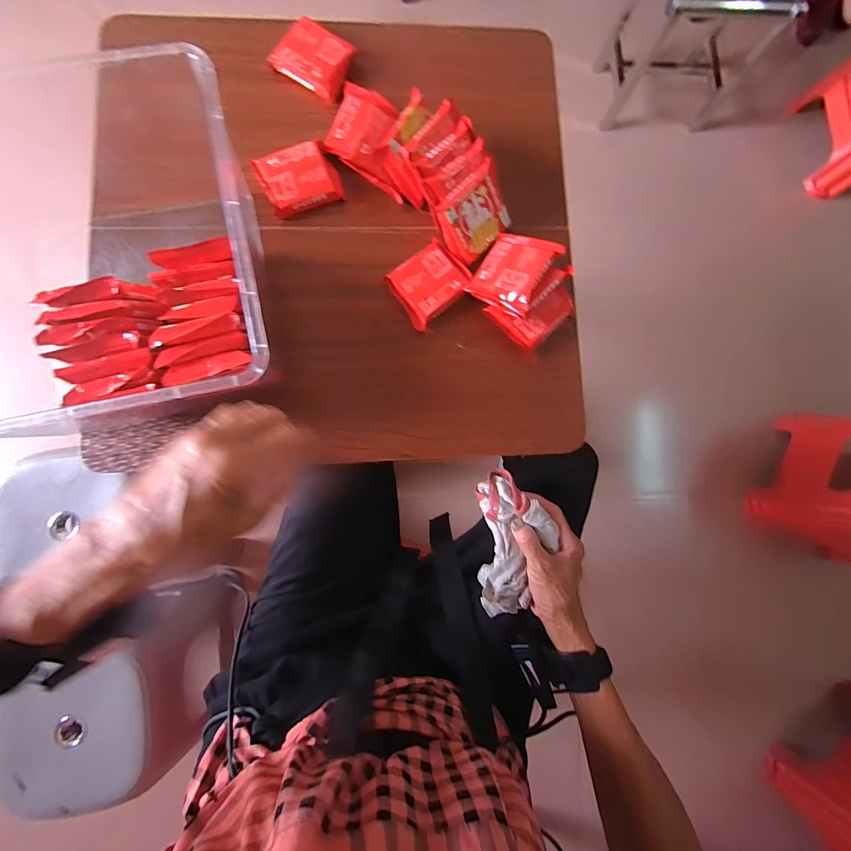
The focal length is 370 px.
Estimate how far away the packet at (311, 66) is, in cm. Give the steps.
Opposite edges: (280, 38), (345, 78)
True size ≈ 9.5 cm
Apparent size = √((345 − 280)² + (78 − 38)²) = 76 px
Depth = focal length × true size ÷ apparent size = 370 × 9.5 ÷ 76 = 46.2 cm
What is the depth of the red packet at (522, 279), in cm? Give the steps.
Opposite edges: (536, 238), (495, 305)
True size ≈ 9.0 cm
Apparent size = √((536 − 495)² + (305 − 238)²) = 79 px
Depth = focal length × true size ÷ apparent size = 370 × 9.0 ÷ 79 = 42.2 cm
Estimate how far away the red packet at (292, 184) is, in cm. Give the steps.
Opposite edges: (263, 191), (334, 168)
True size ≈ 8.9 cm
Apparent size = √((334 − 263)² + (191 − 168)²) = 75 px
Depth = focal length × true size ÷ apparent size = 370 × 8.9 ÷ 75 = 43.9 cm
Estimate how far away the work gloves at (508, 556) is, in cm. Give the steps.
Opposite edges: (503, 468), (505, 614)
True size ≈ 16.8 cm
Apparent size = √((505 − 503)² + (614 − 468)²) = 146 px
Depth = focal length × true size ÷ apparent size = 370 × 16.8 ÷ 146 = 42.6 cm
